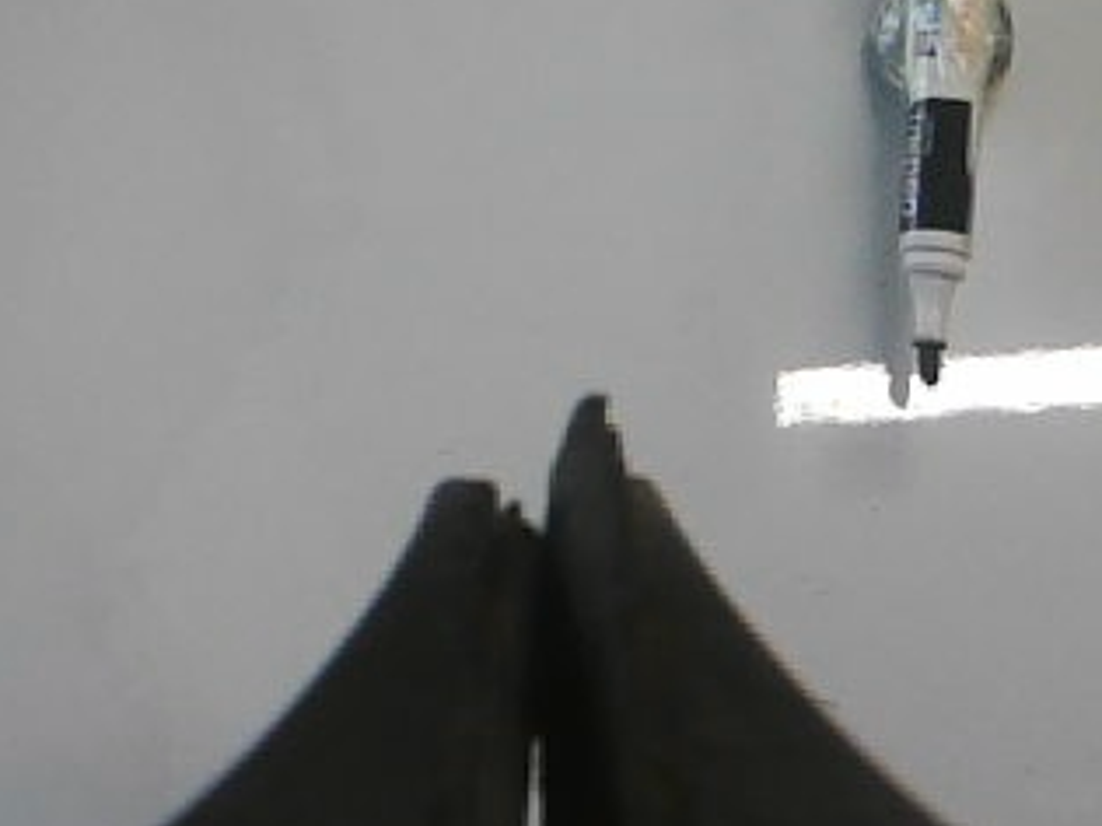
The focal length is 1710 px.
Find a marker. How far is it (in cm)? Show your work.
Pixel: (942, 22)
Edges: (884, 64), (1003, 70)
Span in the image = √((1003 - 884)² + (70 - 64)²) = 119 px
Actual span ≈ 2.5 cm
Distance from the camera = focal length · actual span / span in the image = 1710 · 2.5 / 119 = 35.9 cm
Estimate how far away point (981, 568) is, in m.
0.357
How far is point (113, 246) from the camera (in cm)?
38.7
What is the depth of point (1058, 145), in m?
0.374
